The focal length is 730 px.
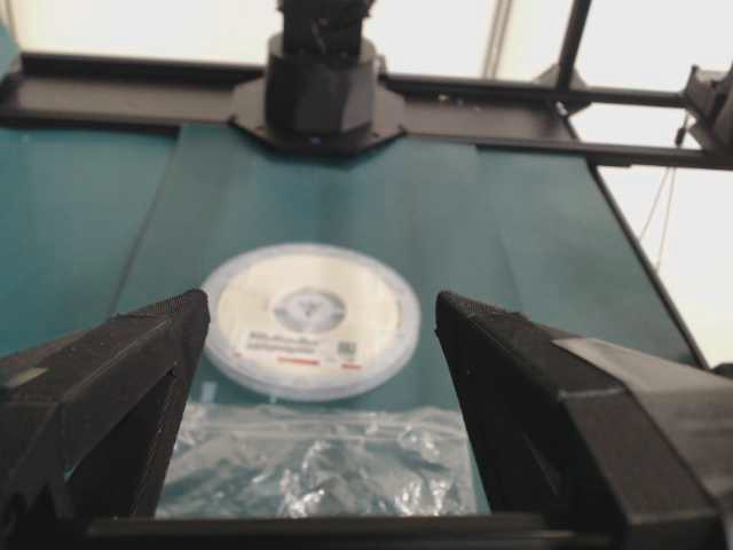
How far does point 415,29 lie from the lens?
4.556 ft

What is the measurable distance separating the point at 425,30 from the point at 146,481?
4.478 ft

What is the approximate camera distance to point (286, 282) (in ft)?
1.967

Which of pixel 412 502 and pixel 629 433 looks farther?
pixel 412 502

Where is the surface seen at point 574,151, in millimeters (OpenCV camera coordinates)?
(249, -134, 820)

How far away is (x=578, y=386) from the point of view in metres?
0.092

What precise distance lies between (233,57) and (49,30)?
35.4 centimetres

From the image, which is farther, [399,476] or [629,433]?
[399,476]

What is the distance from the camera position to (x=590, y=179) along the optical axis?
2.578ft

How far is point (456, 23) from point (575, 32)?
0.516 meters

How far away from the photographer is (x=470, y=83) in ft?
3.062

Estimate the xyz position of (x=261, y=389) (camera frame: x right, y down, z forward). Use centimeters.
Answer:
(-6.4, 8.3, 51.2)

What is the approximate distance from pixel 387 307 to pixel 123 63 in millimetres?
528

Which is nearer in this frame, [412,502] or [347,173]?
[412,502]

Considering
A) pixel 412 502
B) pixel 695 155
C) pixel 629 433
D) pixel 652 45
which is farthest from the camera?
pixel 652 45

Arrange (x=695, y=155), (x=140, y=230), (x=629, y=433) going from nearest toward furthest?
1. (x=629, y=433)
2. (x=140, y=230)
3. (x=695, y=155)

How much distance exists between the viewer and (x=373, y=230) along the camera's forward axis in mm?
677

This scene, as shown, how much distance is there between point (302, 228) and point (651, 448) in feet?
1.965

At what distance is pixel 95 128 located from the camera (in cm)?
79.3

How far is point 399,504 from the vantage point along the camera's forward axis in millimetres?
445

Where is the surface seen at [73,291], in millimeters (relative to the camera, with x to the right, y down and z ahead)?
(-224, 17, 584)

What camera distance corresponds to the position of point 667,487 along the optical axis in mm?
74

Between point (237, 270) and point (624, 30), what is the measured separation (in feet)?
3.344
